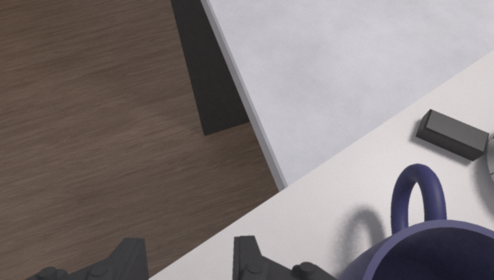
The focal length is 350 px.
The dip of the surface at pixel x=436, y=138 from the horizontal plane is 90 deg.
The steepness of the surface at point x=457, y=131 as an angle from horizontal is 0 deg.
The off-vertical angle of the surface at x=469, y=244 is 1 deg.
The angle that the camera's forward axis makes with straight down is 25 deg.
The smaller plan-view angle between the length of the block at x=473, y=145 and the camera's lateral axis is 28 deg.
